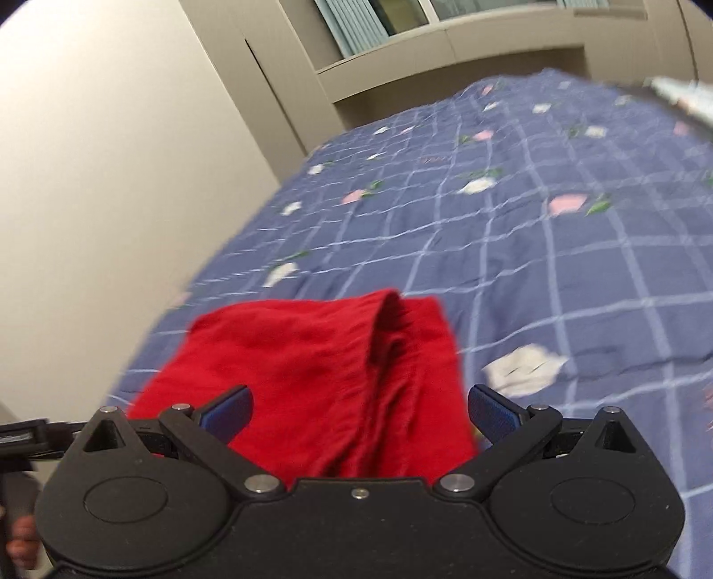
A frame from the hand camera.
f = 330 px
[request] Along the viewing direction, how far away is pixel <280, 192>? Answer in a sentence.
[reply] The z-distance from the camera to pixel <280, 192> is 79.1 cm.
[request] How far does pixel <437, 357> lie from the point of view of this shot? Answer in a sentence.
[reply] As far as I can tell, pixel <437, 357> is 20.6 cm from the camera.
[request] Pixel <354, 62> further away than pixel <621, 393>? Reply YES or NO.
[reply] YES.
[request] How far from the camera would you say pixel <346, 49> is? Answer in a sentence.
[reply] The z-distance from the camera to pixel <346, 49> is 157.5 cm.
